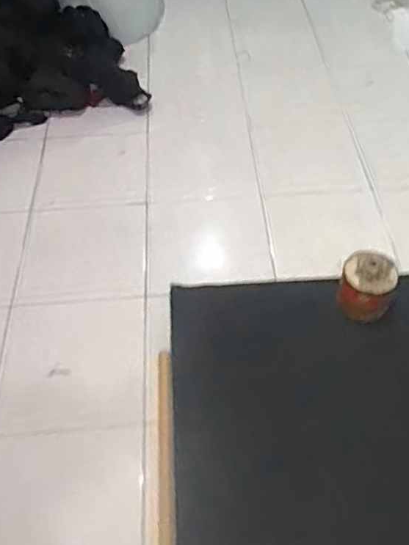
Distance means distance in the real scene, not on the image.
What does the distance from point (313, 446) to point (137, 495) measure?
640 millimetres

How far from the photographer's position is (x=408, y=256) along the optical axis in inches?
68.89

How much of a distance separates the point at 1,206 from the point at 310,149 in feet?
3.877

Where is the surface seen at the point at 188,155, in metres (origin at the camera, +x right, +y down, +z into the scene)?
(-0.063, -0.460, 2.114)

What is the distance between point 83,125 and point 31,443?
1283 mm

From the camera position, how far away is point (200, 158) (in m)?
2.112

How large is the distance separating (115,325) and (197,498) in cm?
63.1

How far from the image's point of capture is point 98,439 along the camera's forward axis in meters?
1.427

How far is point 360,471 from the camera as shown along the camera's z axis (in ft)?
5.653

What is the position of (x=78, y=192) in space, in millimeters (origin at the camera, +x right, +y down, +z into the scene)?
(-462, -294, 2002)

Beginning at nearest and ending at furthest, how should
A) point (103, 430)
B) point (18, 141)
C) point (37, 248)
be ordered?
1. point (103, 430)
2. point (37, 248)
3. point (18, 141)

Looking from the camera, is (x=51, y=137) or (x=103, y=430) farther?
(x=51, y=137)

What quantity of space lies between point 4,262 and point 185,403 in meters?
0.741

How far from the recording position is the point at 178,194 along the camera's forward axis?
2.010 m

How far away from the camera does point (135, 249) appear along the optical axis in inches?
73.31

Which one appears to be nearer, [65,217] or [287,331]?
[287,331]

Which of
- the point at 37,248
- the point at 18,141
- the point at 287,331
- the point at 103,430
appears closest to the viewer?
the point at 103,430

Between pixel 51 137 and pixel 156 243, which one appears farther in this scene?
pixel 51 137

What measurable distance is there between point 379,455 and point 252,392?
0.448 m

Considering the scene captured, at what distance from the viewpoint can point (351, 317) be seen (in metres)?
1.579

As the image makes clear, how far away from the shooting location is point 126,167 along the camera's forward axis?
2090 mm

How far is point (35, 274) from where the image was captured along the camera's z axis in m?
1.768

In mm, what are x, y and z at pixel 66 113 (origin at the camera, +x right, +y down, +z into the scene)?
(-565, -653, 2227)
